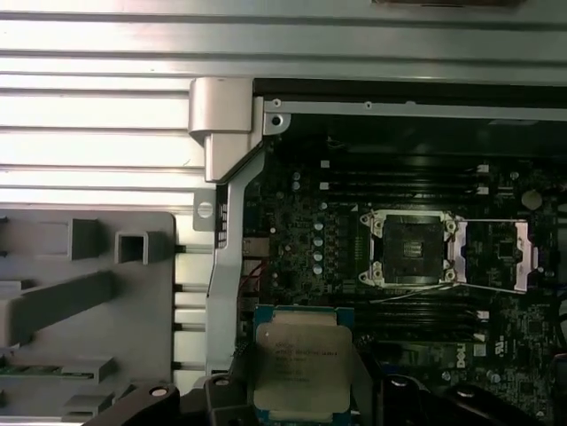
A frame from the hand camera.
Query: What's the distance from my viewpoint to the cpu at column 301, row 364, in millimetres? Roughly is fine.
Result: 154
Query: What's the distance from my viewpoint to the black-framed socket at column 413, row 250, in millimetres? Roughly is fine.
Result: 336
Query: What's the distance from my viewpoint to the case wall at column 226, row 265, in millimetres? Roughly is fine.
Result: 202
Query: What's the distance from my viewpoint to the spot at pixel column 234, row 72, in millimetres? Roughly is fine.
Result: 361
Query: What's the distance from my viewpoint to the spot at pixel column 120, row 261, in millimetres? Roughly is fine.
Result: 316
